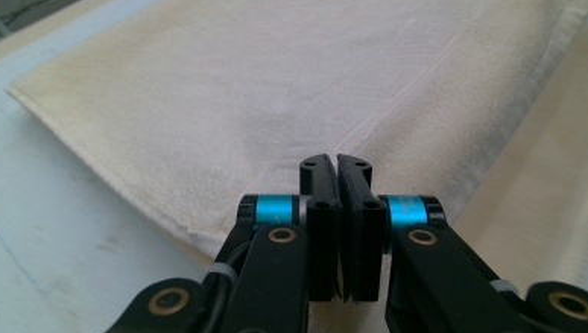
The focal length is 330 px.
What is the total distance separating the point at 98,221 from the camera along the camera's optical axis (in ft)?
0.70

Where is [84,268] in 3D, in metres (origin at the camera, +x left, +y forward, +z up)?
(0.123, 0.195, -0.060)

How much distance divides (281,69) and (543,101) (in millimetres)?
198

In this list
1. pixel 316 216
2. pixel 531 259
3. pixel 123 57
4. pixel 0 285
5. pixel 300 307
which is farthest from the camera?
pixel 123 57

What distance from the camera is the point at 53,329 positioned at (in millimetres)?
177

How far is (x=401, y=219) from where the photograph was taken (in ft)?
0.27

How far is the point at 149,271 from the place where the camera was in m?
0.19

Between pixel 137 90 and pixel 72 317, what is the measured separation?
0.16m

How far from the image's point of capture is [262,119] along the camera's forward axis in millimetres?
232

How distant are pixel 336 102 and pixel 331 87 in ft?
0.06

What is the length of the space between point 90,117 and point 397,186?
224 mm

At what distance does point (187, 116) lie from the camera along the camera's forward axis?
0.24 meters

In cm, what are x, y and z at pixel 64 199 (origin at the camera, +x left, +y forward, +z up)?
(15.5, 22.5, -2.3)

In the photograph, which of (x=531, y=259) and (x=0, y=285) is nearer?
(x=531, y=259)

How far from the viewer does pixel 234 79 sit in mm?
261

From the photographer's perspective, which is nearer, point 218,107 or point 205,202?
point 205,202

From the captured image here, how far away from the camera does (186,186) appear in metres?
0.21

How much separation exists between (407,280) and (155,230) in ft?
0.58

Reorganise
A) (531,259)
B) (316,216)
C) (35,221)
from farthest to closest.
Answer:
(35,221), (531,259), (316,216)

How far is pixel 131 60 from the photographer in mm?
285

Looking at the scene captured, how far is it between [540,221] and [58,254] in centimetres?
28.7

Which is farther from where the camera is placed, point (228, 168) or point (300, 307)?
point (228, 168)

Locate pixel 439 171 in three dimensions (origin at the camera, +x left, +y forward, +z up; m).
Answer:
(-0.083, 0.185, -0.003)
